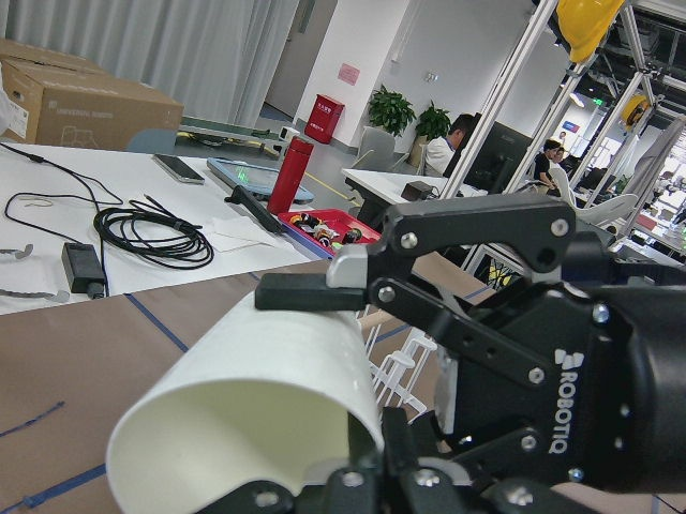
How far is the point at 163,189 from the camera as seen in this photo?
1.235 meters

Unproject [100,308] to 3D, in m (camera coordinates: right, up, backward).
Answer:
(-0.313, -0.064, -0.634)

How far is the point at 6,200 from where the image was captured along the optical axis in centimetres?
90.5

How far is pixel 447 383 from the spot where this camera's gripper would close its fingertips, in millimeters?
31

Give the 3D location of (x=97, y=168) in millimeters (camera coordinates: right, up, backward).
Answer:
(-593, 216, -1185)

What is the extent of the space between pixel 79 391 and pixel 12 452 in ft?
0.299

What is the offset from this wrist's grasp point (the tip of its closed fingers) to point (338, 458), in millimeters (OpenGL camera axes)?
(-15, -13, -15)

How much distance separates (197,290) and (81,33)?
322.6 cm

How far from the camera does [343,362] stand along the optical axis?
5.79 inches

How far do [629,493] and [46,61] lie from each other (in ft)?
11.177

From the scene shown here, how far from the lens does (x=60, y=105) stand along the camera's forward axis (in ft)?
8.223

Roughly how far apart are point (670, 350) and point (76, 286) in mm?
786

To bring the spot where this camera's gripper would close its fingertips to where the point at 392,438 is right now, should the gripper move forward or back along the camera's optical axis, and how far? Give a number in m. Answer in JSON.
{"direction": "back", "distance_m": 0.025}

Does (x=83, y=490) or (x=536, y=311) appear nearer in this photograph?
(x=536, y=311)

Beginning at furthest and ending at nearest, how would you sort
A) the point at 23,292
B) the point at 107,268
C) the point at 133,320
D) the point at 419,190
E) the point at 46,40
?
the point at 46,40, the point at 419,190, the point at 107,268, the point at 23,292, the point at 133,320

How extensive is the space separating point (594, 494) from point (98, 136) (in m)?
2.872

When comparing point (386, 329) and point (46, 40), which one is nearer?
point (386, 329)

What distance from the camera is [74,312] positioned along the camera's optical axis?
2.004 feet

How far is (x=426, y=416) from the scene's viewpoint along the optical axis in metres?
0.204

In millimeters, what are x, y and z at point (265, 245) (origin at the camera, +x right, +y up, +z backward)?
(-192, 32, -1188)

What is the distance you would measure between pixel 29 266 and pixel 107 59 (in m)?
3.198

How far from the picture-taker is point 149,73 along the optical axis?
12.112 feet

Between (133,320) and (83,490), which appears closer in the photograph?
(83,490)

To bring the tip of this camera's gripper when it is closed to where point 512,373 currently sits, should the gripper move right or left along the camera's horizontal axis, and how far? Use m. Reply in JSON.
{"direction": "right", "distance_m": 0.044}

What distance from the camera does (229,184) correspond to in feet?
4.652

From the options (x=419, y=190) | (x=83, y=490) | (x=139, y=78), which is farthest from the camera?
(x=139, y=78)

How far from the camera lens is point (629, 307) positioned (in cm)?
16.8
